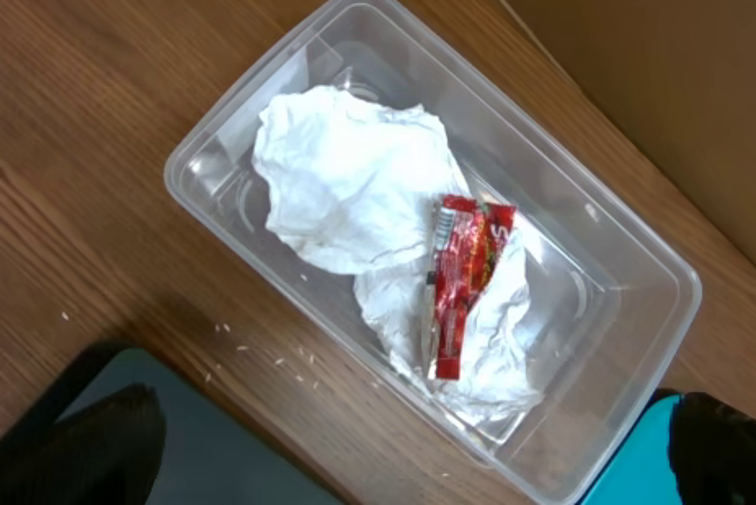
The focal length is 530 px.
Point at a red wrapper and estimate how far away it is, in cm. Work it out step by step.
Position in the image: (474, 224)
Endpoints: (443, 377), (478, 202)
Span in the image = √((478 - 443)² + (377 - 202)²) = 178 px
True span ≈ 13.2 cm
Depth = focal length · true span / span in the image = 530 · 13.2 / 178 = 39.3 cm
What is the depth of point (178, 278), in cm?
38.7
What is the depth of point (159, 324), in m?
0.379
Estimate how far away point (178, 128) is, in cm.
40.4
